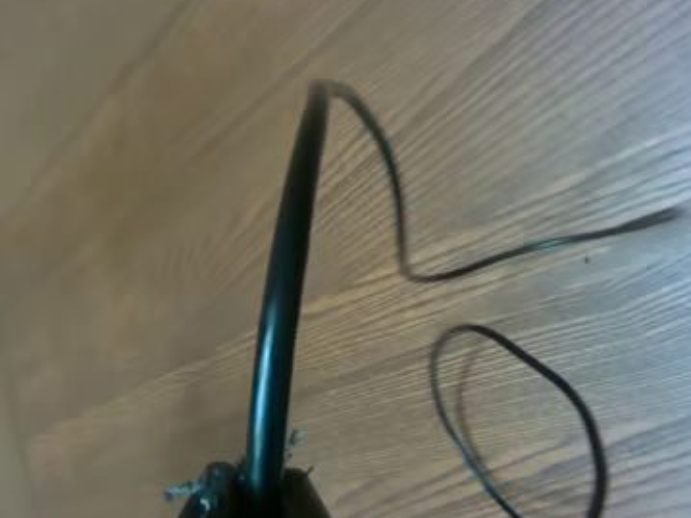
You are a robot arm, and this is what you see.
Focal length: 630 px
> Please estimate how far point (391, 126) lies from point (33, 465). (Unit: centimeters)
83.9 cm.
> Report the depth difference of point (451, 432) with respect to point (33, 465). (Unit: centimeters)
-47.2 cm.
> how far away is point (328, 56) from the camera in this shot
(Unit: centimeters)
56.6 cm.
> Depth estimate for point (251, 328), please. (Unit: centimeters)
63.8 cm.
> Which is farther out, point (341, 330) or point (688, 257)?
Point (341, 330).
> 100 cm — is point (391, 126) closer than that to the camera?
Yes.
